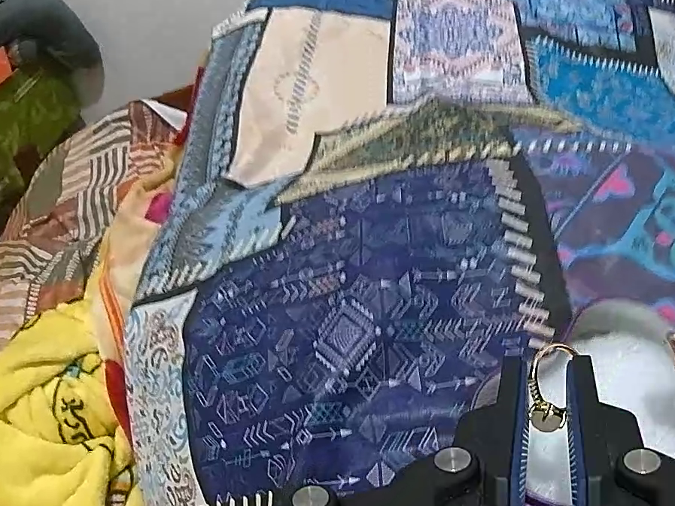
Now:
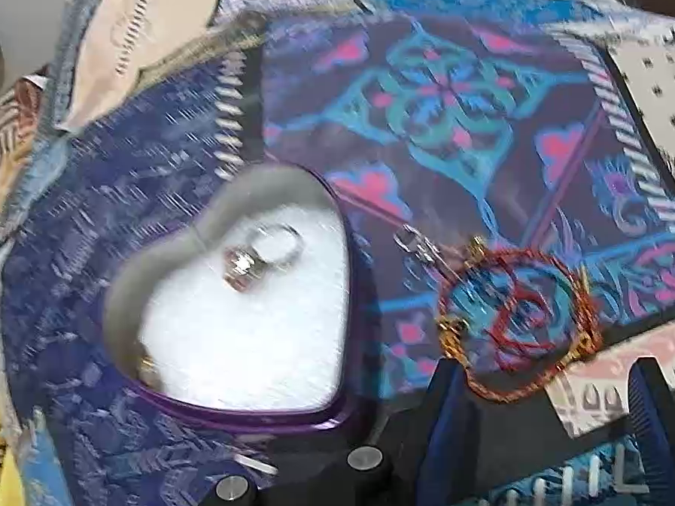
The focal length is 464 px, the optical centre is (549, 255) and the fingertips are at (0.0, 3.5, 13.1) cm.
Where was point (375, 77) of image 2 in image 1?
[652, 216]
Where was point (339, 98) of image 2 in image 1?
[626, 233]
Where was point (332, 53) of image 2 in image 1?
[603, 184]
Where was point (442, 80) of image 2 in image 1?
out of view
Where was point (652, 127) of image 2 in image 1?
out of view
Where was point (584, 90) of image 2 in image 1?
out of view
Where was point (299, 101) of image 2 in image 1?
[586, 228]
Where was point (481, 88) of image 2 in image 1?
out of view
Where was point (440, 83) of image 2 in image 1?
out of view
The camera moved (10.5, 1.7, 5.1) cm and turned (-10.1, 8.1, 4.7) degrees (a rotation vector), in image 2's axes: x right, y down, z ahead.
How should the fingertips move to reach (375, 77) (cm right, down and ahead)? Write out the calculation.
Match in image 1: (652, 216)
Lens distortion: too large to triangulate
Depth by eye ≈ 20.8 cm
Right of the camera ≈ -8.7 cm
Down from the camera ≈ -8.9 cm
From the fingertips = (right, down, depth) - fingertips = (-8.7, -8.9, 20.8) - (0.0, 3.5, 13.1) = (-8.7, -12.4, 7.7) cm
Would closing now pinch that exact spot? no
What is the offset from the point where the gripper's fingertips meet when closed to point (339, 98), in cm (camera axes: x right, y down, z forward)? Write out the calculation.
Match in image 1: (626, 233)
Lens distortion: too large to triangulate
Depth by eye ≈ 19.9 cm
Right of the camera ≈ -10.2 cm
Down from the camera ≈ -7.6 cm
From the fingertips = (right, down, depth) - fingertips = (-10.2, -7.6, 19.9) - (0.0, 3.5, 13.1) = (-10.2, -11.1, 6.8) cm
Would closing now pinch that exact spot? no
